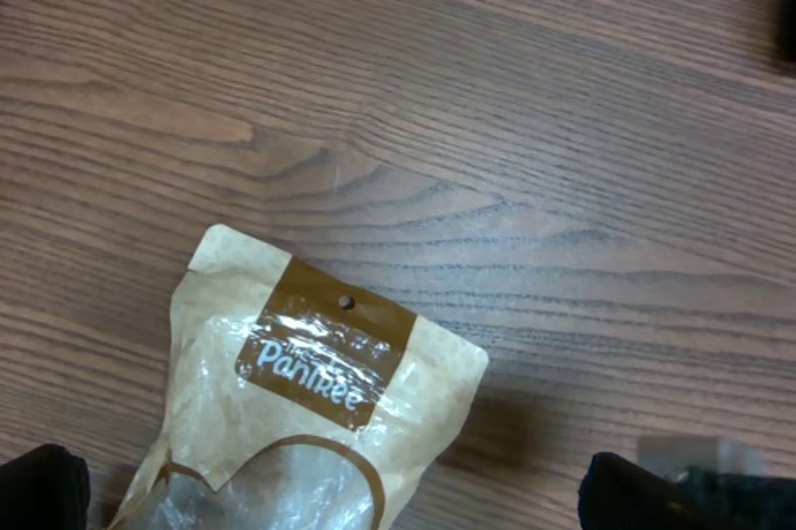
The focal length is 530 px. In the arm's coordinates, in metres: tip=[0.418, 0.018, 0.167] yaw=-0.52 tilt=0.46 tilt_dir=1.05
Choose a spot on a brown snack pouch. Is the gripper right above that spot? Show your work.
Brown snack pouch: pixel (323, 384)
Where the gripper would land: (324, 363)
Offset right in the picture ≈ 0.000 m
Offset up in the picture ≈ -0.010 m
Picture right, in the arm's axes = (cos(yaw), sin(yaw)) = (cos(-0.52), sin(-0.52)) = (0.868, -0.497)
Picture up, in the arm's axes = (-sin(yaw), cos(yaw)) = (0.497, 0.868)
Move = offset right × picture right + offset up × picture up = 0.000 × (0.868, -0.497) + (-0.010) × (0.497, 0.868) = (-0.005, -0.009) m
New position = tip + move = (0.418, 0.018) + (-0.005, -0.009) = (0.413, 0.009) m
Length of the move = √((-0.005)² + (-0.009)²) = 0.010 m
Lined up (within 0.02 m)? 0.010 < 0.02, so yes
